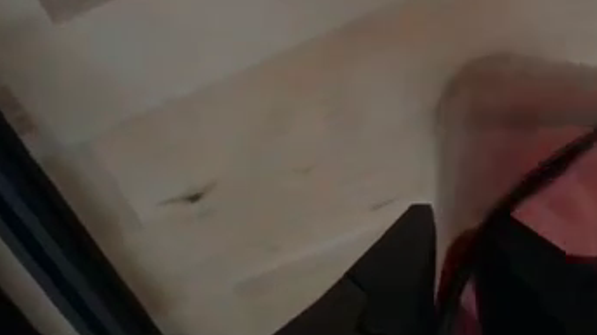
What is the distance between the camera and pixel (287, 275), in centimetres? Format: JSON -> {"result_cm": 30.0}
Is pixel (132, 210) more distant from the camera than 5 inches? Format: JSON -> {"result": true}
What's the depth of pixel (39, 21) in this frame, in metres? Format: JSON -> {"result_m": 0.254}
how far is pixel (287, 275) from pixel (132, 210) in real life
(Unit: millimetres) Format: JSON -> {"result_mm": 82}
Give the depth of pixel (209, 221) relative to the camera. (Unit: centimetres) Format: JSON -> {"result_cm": 29.0}
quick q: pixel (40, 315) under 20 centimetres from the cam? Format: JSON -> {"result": false}
